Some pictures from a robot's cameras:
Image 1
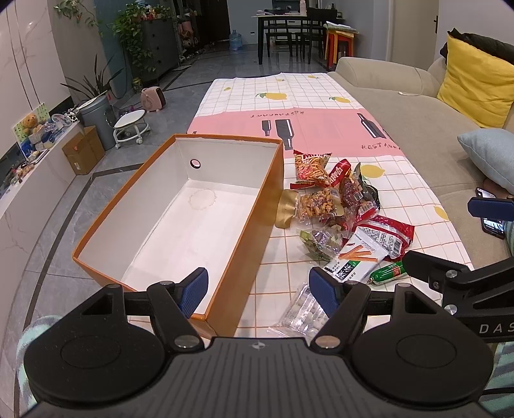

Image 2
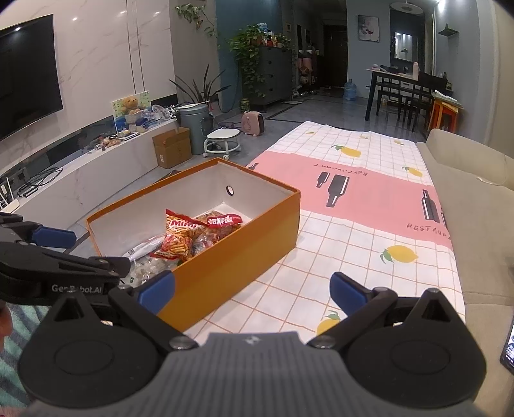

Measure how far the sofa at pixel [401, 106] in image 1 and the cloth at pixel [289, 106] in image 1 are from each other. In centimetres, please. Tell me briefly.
Roughly 45.9 centimeters in a straight line.
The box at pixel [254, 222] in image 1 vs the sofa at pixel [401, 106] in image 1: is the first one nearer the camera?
Yes
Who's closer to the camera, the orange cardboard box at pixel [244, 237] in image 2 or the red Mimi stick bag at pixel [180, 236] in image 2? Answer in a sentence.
That's the orange cardboard box.
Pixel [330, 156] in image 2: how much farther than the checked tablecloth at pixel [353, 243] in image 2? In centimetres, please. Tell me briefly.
Around 34.3 centimeters deeper.
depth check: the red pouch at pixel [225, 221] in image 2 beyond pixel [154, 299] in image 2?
Yes
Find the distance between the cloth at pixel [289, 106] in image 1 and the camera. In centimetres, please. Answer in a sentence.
It's 73.9 centimeters away.
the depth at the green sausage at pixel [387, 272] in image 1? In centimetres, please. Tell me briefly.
Close to 30.8 centimeters.
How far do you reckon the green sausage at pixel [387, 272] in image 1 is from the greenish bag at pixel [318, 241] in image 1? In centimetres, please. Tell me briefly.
About 11.6 centimeters.
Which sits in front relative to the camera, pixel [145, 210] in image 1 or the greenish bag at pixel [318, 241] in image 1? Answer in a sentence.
The greenish bag at pixel [318, 241] in image 1 is the nearer one.
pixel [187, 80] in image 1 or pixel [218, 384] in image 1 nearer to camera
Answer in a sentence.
Pixel [218, 384] in image 1 is closest.
